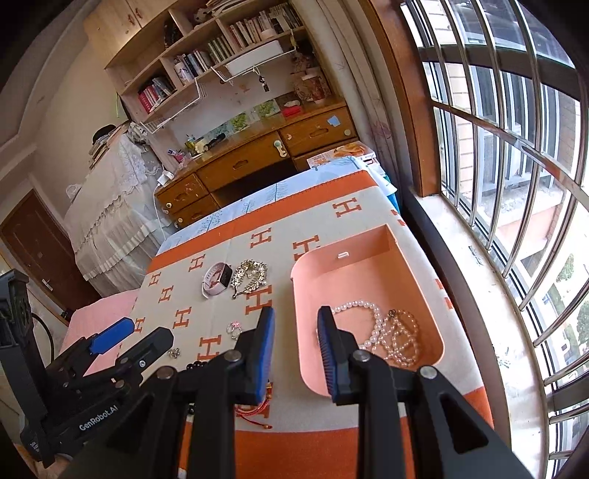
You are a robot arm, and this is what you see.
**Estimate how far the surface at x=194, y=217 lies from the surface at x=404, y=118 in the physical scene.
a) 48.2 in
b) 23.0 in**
a

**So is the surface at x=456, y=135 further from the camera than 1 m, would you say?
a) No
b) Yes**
a

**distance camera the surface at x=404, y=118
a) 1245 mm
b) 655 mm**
b

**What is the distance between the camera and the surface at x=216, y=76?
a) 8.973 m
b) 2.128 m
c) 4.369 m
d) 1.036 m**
d

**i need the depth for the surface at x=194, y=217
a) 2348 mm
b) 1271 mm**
b

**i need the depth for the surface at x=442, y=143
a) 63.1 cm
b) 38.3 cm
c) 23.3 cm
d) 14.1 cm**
a

